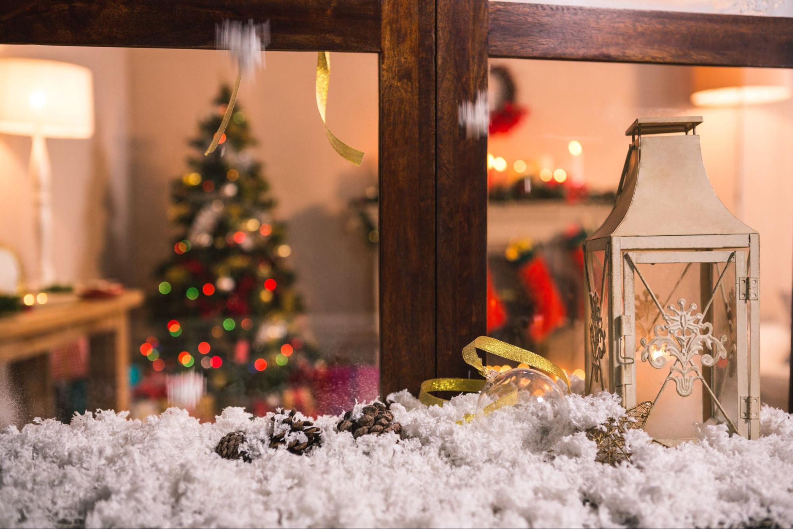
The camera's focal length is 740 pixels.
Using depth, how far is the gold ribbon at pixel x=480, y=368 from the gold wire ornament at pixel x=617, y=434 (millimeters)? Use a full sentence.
The real-world distance between the gold ribbon at pixel x=480, y=368 and the gold wire ornament at pixel x=617, y=434 is approximately 154 mm.

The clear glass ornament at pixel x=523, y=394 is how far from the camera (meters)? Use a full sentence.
The estimated depth of the clear glass ornament at pixel x=523, y=394 from the camera is 0.689 m.

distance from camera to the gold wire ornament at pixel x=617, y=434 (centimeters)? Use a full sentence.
In camera coordinates, the gold wire ornament at pixel x=617, y=434 has a depth of 64.1 cm.

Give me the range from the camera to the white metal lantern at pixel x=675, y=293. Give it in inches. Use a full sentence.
The white metal lantern at pixel x=675, y=293 sits 28.8 in from the camera.

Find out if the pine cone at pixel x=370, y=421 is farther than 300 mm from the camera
Yep

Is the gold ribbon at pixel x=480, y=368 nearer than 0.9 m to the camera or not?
Yep

